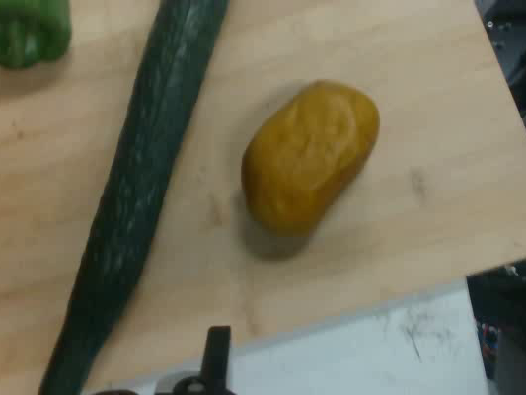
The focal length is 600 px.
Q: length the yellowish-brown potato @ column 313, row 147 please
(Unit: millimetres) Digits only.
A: 89
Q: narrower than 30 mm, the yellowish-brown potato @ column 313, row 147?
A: no
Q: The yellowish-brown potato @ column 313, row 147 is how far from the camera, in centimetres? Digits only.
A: 31.5
